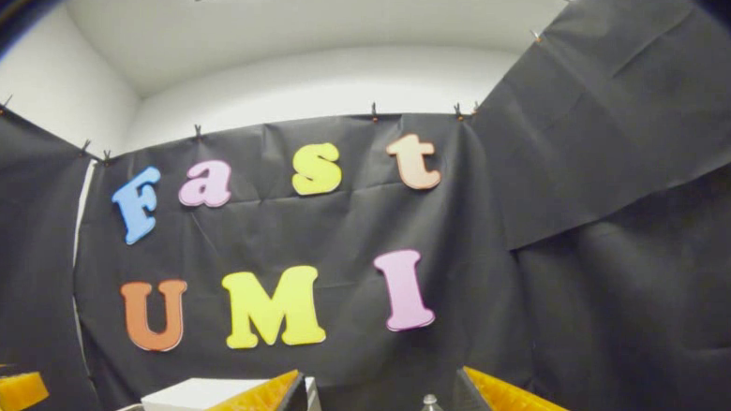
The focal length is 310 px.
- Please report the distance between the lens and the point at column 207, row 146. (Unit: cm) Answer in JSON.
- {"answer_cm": 118.6}
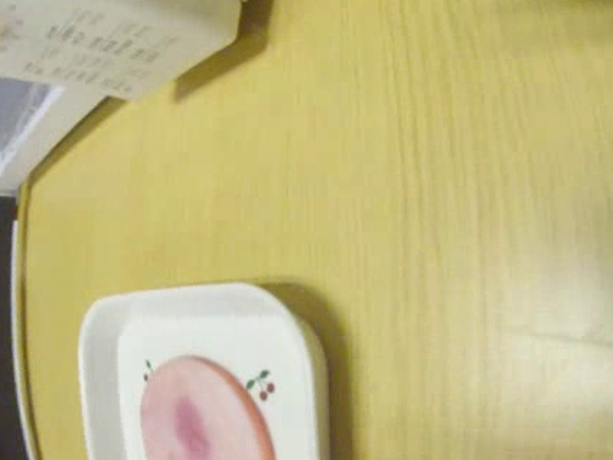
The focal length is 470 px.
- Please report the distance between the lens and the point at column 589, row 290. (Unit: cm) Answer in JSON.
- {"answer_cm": 9.3}
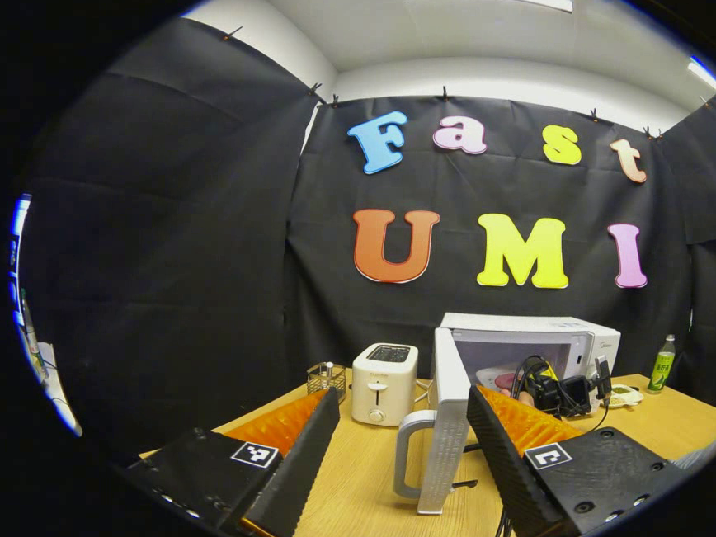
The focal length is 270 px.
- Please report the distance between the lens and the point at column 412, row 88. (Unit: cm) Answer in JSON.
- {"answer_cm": 111.2}
